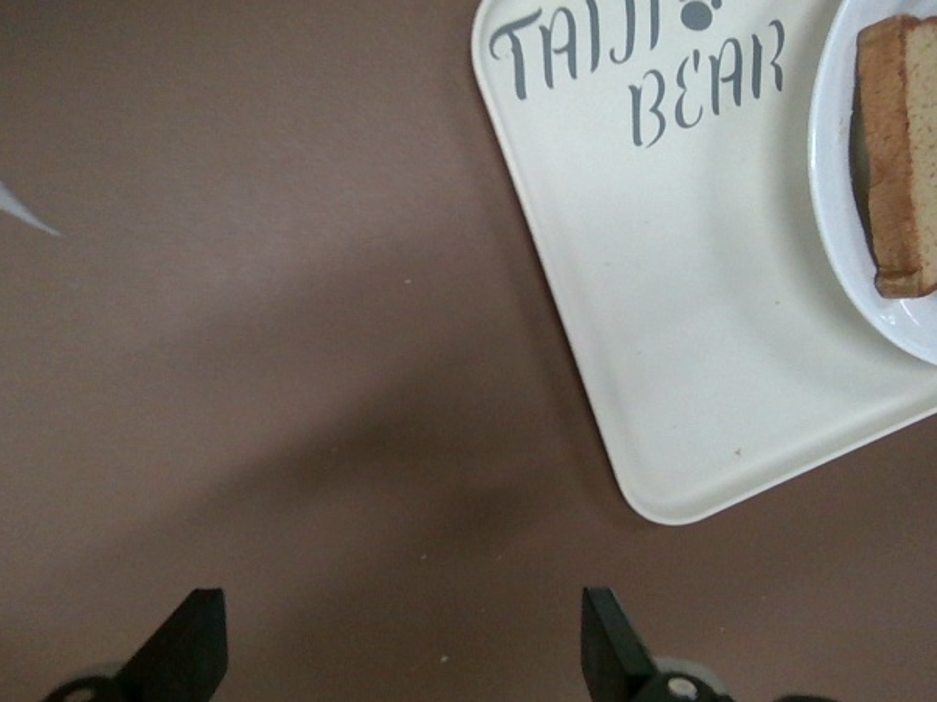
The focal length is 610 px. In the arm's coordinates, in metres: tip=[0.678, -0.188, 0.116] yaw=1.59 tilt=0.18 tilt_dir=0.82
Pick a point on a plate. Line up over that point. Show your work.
Plate: pixel (908, 319)
Going straight down, the gripper lands at: (387, 453)
Offset right in the image ≈ 0.246 m
Offset up in the image ≈ 0.056 m
Image right, in the arm's axes = (cos(yaw), sin(yaw)) = (cos(1.59), sin(1.59)) = (-0.019, 1.000)
Image up, in the arm's axes = (-sin(yaw), cos(yaw)) = (-1.000, -0.019)
Move = offset right · image right + offset up · image up = 0.246 · (-0.019, 1.000) + 0.056 · (-1.000, -0.019) = (-0.061, 0.245) m
Goal = tip + move = (0.678, -0.188) + (-0.061, 0.245) = (0.617, 0.057) m
Distance to move = √((-0.061)² + 0.245²) = 0.252 m
Lined up already (within 0.02 m)? 0.252 ≥ 0.02, so no
